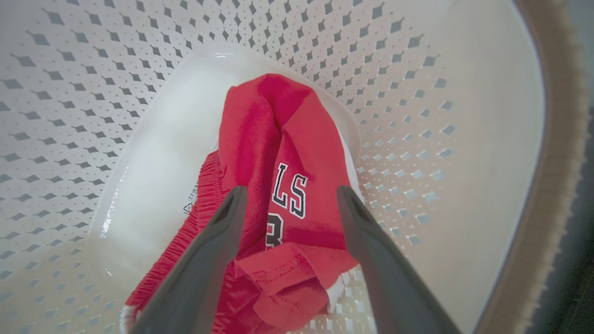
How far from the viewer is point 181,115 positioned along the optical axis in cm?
24.3

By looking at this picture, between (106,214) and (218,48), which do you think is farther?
(106,214)

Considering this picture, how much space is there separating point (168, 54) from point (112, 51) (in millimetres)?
38

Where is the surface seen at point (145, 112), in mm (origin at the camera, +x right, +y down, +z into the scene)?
(-148, -63, 215)

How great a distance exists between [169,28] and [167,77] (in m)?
0.057

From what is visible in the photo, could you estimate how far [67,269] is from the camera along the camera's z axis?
0.640ft

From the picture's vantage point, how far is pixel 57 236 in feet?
0.586

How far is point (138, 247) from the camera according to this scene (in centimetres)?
22.7

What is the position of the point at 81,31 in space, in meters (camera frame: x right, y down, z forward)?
(-0.131, -0.088, 0.126)

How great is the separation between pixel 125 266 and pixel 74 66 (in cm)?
18.8

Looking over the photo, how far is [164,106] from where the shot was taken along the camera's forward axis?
22.9 centimetres

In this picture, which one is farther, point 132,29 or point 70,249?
point 70,249

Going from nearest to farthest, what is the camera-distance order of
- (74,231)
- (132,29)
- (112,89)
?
(132,29) < (112,89) < (74,231)

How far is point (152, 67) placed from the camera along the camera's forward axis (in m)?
0.181

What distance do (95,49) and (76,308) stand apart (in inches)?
8.92

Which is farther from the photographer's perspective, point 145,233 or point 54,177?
point 145,233

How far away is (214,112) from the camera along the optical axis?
24.9cm

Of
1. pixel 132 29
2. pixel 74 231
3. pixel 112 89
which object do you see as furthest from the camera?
pixel 74 231

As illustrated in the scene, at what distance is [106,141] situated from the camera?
0.632 ft

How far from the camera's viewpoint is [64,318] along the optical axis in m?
0.182

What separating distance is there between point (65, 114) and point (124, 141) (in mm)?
64

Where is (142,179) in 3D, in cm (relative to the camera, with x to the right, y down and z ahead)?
(-16.3, 0.3, 23.3)

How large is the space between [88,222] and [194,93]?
16.3cm
